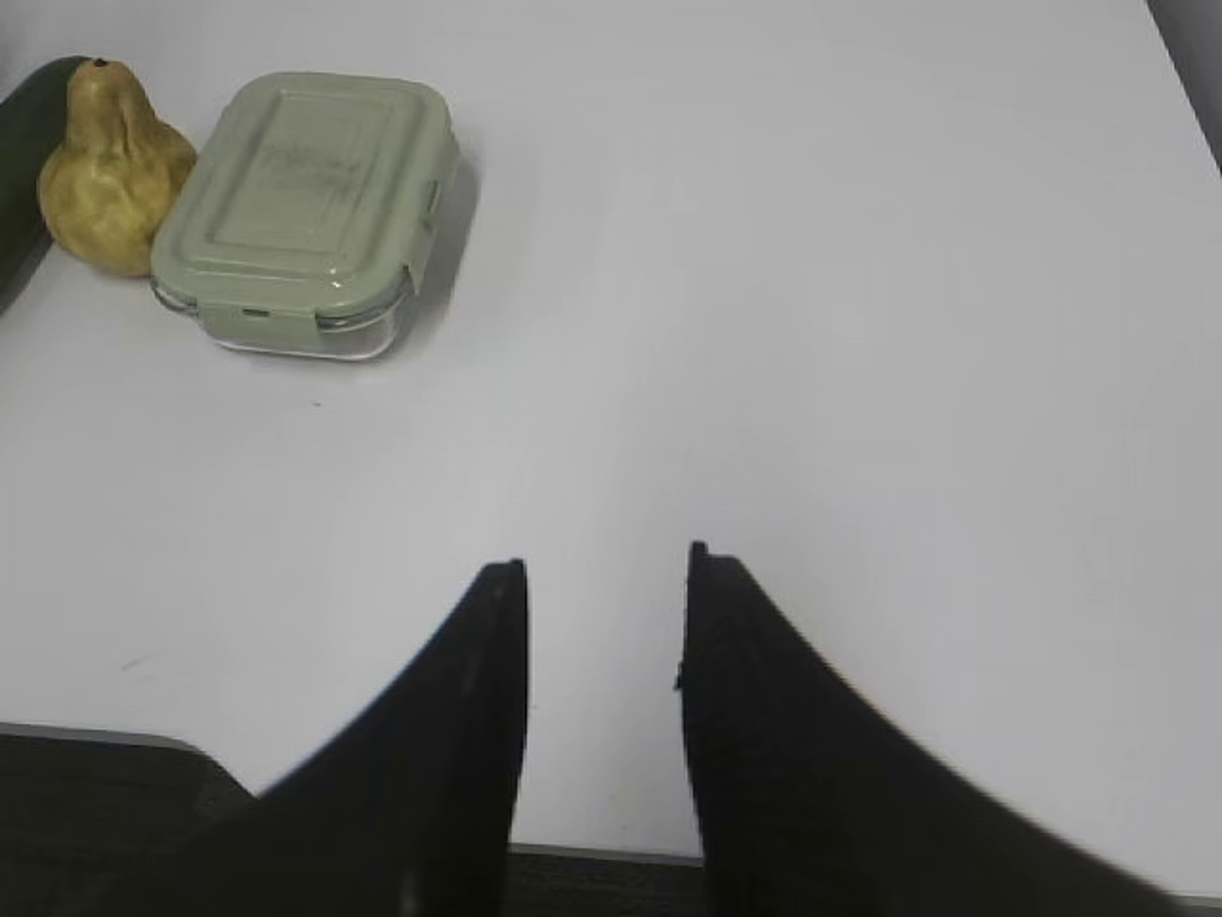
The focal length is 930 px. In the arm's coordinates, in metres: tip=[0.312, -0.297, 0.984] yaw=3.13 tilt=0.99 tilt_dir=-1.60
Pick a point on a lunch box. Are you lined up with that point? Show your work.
Lunch box: pixel (306, 207)
Spot straight below the gripper: (577, 864)
Offset right in the picture ~ -0.112 m
Offset up in the picture ~ 0.239 m
Picture right, in the arm's axes = (cos(yaw), sin(yaw)) = (cos(3.13), sin(3.13)) = (-1.000, 0.012)
Picture up, in the arm's axes = (-sin(yaw), cos(yaw)) = (-0.012, -1.000)
Move = offset right * picture right + offset up * picture up = -0.112 * (-1.000, 0.012) + 0.239 * (-0.012, -1.000) = (0.109, -0.240) m
New position = tip + move = (0.312, -0.297) + (0.109, -0.240) = (0.421, -0.537) m
Distance to move = sqrt(0.109**2 + (-0.240)**2) = 0.264 m
Lined up (within 0.02 m)? 0.264 >= 0.02, so no
